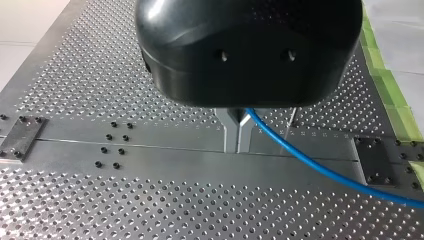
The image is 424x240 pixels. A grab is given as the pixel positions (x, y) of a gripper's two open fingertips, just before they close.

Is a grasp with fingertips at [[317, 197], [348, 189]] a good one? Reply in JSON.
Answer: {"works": true}

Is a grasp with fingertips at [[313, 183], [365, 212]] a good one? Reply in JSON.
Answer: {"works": false, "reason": "too_narrow"}

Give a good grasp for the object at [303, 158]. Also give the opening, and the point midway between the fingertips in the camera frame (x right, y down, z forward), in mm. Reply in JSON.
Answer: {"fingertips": [[341, 214], [344, 185]], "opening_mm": 28, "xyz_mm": [106, 58, 254]}

